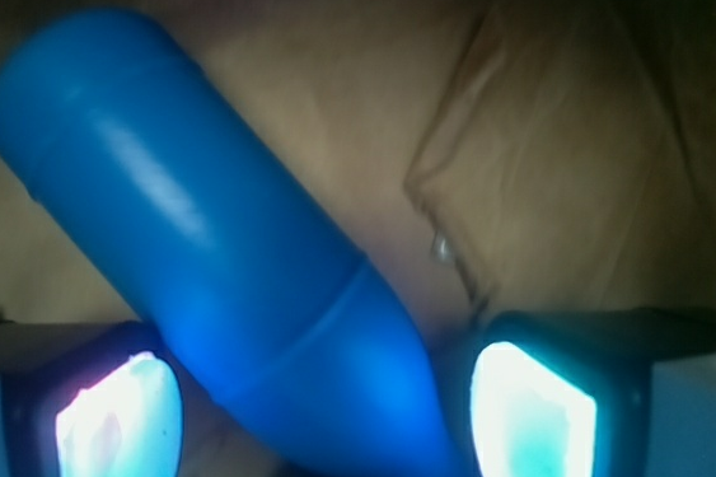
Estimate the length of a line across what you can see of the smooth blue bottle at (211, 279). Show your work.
Real size ≈ 3.4 cm
Endpoints: (158, 327), (307, 194)
Size in pixels = sqrt((307 - 158)^2 + (327 - 194)^2) = 200 px
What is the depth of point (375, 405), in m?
0.07
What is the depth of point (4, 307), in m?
0.08
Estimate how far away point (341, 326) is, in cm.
6.5
